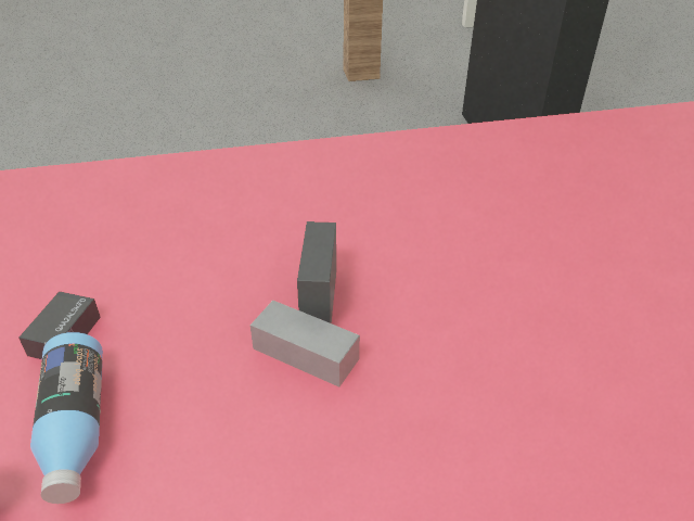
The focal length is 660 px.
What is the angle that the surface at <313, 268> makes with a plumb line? 90 degrees
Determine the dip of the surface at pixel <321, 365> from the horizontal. 90 degrees
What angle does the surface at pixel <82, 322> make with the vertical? 1 degree
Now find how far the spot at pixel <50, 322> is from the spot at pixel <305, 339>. 268 mm
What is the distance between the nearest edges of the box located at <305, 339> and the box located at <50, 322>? 180 mm
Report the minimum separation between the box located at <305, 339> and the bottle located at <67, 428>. 148 mm
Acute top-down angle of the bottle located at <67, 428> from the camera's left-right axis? 76 degrees
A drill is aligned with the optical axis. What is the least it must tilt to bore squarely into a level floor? 49 degrees
